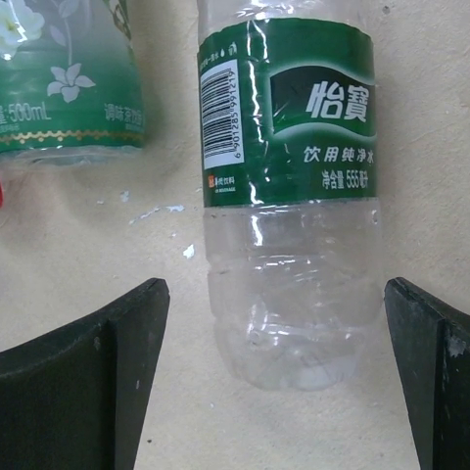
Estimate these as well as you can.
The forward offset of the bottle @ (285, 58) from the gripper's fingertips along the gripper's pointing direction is 3.9 cm.
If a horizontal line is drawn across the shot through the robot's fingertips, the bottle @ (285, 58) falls above it.
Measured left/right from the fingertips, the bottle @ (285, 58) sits 0.3 cm to the right.
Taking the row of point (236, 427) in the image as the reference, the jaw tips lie above it.
